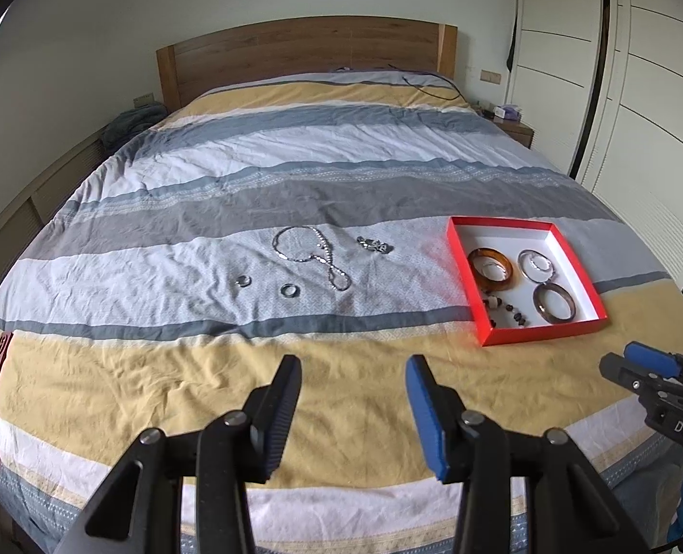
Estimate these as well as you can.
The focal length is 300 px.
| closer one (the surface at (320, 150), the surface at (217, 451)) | The surface at (217, 451). |
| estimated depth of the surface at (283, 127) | 89.4 centimetres. |
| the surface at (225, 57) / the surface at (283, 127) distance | 102.5 centimetres. |
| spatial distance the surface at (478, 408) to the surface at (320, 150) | 67.1 centimetres. |
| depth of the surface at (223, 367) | 29.1 centimetres. |
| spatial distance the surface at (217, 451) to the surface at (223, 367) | 25.5 centimetres. |
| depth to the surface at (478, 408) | 25.2 centimetres. |
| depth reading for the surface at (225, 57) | 129.7 centimetres. |
